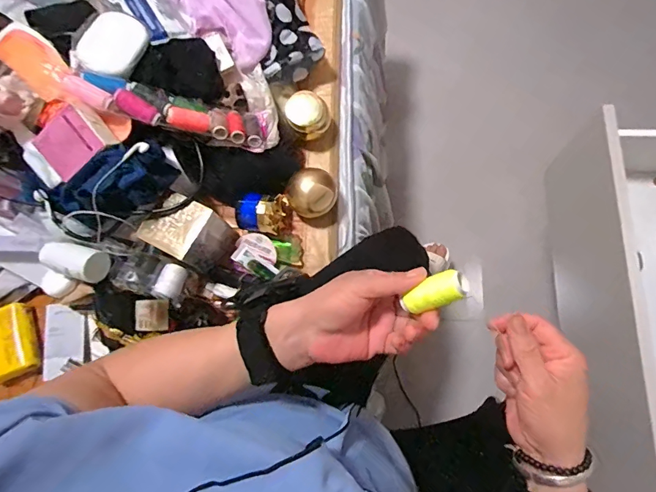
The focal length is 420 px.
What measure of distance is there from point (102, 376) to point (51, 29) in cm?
53.6

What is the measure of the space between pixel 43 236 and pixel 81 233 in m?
0.042

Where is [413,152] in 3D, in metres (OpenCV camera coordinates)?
(0.363, -0.393, 1.725)

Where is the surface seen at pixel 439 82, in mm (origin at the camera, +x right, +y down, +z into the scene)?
(452, -659, 1658)

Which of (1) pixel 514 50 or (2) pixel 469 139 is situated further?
(2) pixel 469 139

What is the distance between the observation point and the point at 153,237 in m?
0.587

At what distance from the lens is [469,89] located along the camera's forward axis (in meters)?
1.608

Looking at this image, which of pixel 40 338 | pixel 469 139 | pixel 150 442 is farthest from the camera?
pixel 469 139

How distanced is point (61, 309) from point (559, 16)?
5.357 ft

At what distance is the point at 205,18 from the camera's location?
0.636 meters

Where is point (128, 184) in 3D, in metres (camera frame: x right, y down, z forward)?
(-0.252, -0.079, 0.563)

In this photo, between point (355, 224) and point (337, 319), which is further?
point (355, 224)

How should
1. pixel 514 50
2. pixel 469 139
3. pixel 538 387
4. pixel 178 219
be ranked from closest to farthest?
1. pixel 538 387
2. pixel 178 219
3. pixel 514 50
4. pixel 469 139

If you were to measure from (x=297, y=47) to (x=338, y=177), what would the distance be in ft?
0.703

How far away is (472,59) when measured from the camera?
5.142ft

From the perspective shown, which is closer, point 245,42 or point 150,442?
point 150,442

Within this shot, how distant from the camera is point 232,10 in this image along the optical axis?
677 mm

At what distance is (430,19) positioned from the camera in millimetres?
1569

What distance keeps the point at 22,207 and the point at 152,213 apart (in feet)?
0.673

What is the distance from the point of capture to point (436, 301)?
12.59 inches

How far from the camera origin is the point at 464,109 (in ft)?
5.387

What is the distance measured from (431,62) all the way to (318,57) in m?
1.124

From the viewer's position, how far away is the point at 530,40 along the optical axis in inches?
56.31
